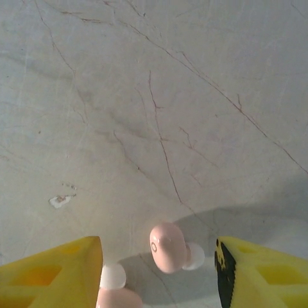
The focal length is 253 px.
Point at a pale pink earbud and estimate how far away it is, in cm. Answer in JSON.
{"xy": [168, 246], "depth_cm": 11.1}
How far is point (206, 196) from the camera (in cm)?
11.9
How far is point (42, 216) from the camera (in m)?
0.11
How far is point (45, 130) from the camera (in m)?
0.11
